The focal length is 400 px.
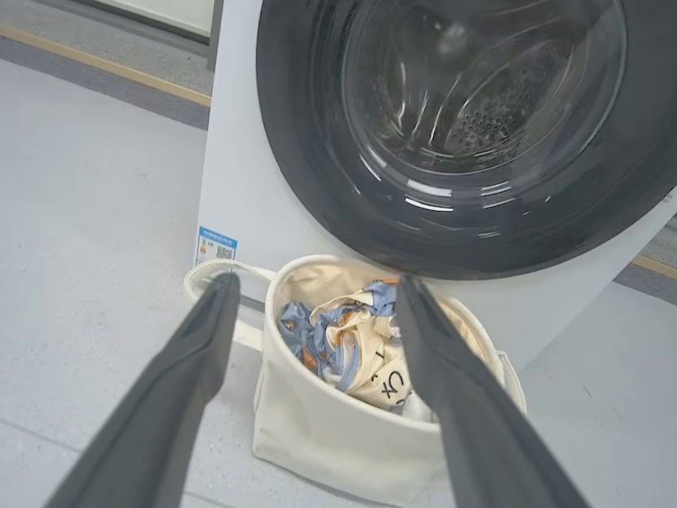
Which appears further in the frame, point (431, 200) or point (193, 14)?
point (193, 14)

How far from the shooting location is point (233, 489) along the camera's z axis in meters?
0.506

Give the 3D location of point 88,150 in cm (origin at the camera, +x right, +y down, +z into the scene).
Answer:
(-65.6, -27.1, 99.6)

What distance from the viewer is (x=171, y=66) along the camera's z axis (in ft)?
3.914

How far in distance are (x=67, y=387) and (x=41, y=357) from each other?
0.232ft

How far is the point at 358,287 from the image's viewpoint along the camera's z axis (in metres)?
0.607

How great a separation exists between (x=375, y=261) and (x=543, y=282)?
243mm

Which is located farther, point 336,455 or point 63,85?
point 63,85

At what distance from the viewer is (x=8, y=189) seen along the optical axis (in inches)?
31.57

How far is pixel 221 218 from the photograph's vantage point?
0.622 m

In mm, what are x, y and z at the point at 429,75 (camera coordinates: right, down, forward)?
(108, -213, 467)

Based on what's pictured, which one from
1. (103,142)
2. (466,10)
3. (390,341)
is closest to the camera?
(466,10)

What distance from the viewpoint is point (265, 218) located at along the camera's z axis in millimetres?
601

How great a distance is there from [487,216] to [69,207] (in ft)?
2.701

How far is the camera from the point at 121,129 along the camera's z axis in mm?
1123

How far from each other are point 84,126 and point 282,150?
0.903 meters

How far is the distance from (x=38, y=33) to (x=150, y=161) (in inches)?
27.41

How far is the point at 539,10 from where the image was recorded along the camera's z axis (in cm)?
38.9

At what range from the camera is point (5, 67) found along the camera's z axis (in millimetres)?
1221

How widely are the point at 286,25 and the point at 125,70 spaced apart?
1.050 metres

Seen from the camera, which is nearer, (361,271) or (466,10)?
(466,10)

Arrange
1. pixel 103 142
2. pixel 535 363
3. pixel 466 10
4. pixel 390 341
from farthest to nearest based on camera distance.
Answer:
pixel 103 142
pixel 535 363
pixel 390 341
pixel 466 10

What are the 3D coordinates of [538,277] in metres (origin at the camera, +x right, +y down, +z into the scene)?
(0.283, 0.034, 0.567)
